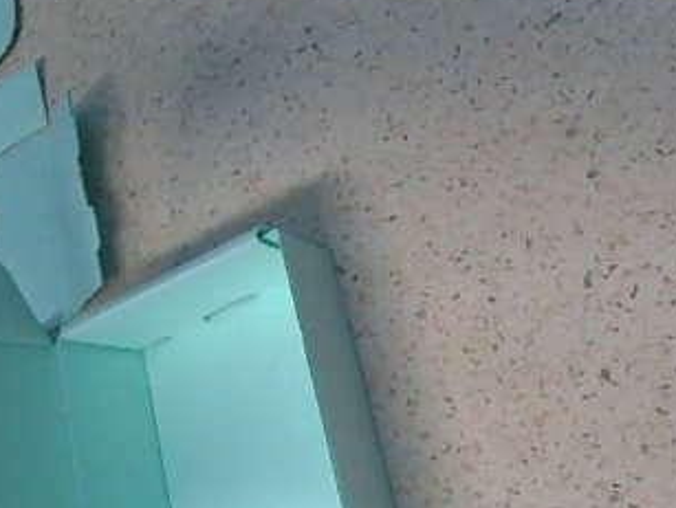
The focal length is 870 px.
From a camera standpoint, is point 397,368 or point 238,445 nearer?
point 397,368

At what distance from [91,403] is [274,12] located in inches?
6.99

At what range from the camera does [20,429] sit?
0.321 meters

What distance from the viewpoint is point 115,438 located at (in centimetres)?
34.9

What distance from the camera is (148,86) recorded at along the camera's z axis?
415 mm

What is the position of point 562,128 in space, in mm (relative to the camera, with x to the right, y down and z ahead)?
(77, -43, 292)

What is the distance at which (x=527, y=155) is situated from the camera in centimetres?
29.7

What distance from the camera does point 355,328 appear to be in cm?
32.3

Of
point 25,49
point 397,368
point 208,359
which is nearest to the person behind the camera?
point 397,368

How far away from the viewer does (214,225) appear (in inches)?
14.74

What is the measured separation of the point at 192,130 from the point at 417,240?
0.129 m

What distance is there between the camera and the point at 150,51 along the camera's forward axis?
419 mm

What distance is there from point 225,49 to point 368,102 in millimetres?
84

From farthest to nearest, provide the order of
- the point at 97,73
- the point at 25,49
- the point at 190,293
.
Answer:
1. the point at 25,49
2. the point at 97,73
3. the point at 190,293

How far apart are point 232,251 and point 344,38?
0.106m

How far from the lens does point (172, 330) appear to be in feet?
1.207

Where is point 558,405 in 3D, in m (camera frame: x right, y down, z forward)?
(0.071, 0.049, 0.271)

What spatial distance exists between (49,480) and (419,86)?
19.5cm

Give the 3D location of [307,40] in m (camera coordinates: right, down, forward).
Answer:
(-0.012, -0.088, 0.367)

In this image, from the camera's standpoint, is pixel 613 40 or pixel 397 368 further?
pixel 397 368

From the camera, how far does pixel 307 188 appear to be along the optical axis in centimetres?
35.0

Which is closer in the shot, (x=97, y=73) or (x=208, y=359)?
(x=208, y=359)
